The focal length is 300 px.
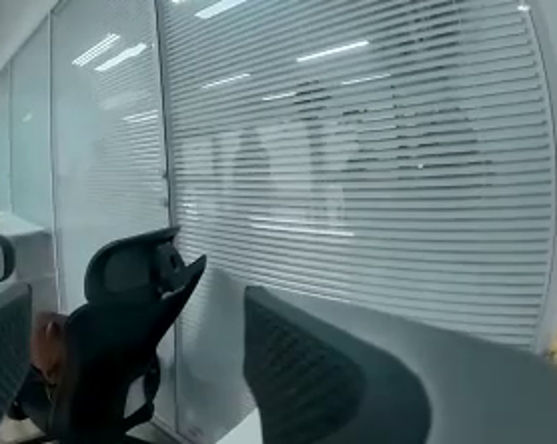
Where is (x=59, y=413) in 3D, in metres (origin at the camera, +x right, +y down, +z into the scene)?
(-0.561, 0.623, 0.715)

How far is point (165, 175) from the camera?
108.9 centimetres

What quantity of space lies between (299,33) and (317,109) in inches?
8.88

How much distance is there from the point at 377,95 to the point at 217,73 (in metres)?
0.51

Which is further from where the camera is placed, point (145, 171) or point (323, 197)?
point (145, 171)

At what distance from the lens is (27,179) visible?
6.259 feet

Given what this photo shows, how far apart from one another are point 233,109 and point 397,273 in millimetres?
651

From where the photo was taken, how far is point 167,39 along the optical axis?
0.98m

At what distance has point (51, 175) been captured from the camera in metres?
1.64

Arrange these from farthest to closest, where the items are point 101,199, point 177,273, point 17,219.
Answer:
point 17,219 → point 101,199 → point 177,273

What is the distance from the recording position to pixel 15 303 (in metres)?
0.06

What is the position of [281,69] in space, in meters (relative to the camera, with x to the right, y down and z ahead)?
(0.034, -0.431, 0.838)

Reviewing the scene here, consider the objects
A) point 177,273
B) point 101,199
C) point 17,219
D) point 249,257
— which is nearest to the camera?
point 177,273

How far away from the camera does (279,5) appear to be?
791mm

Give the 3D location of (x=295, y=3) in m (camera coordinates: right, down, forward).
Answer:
(0.100, -0.609, 0.773)

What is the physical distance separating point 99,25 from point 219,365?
170.5 cm

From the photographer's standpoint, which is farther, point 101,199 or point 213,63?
point 101,199

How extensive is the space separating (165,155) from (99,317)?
653 mm

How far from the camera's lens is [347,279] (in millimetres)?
882

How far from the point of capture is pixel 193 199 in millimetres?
1065

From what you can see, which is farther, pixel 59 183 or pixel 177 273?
pixel 59 183

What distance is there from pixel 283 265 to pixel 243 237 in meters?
0.15

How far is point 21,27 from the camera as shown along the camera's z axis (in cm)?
161.3
